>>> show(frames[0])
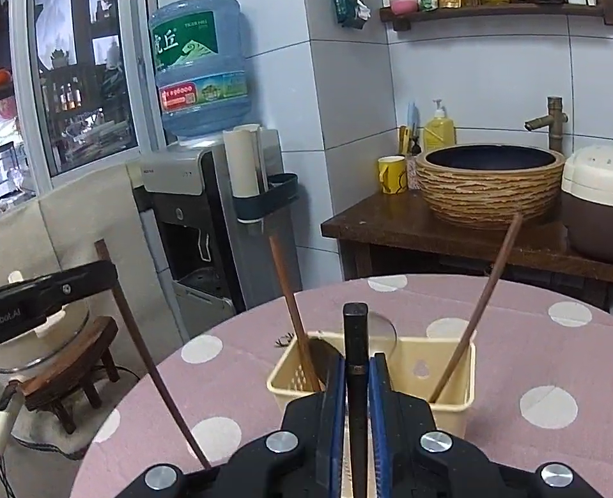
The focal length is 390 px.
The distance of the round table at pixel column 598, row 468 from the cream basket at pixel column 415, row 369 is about 223 millimeters.
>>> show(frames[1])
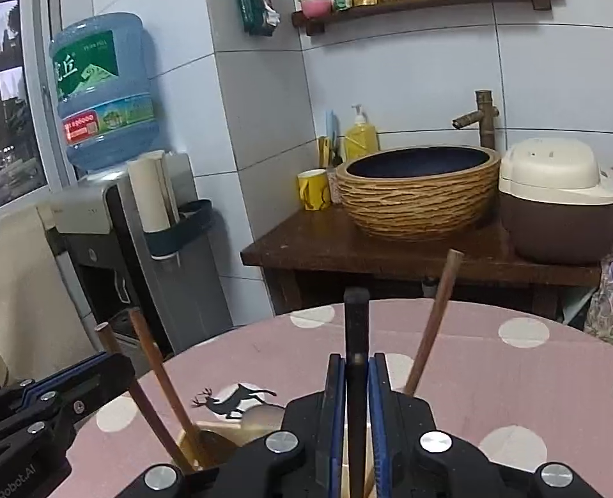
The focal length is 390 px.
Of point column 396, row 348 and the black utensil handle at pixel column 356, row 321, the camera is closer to the black utensil handle at pixel column 356, row 321.
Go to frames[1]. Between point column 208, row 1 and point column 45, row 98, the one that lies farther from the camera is point column 45, row 98.
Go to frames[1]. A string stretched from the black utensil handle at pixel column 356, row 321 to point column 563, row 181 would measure 561 millimeters.
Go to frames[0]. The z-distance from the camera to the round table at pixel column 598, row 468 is 253 millimeters.
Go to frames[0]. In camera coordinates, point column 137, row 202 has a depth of 1123 millimeters.
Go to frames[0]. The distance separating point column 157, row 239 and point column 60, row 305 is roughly 1074 millimeters.
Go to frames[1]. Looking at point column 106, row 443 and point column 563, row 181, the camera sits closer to point column 106, row 443.
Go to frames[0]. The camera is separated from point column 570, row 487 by 50 millimeters.
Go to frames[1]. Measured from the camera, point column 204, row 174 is 982 millimeters away.
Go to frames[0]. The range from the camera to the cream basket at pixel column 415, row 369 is 289 millimeters.
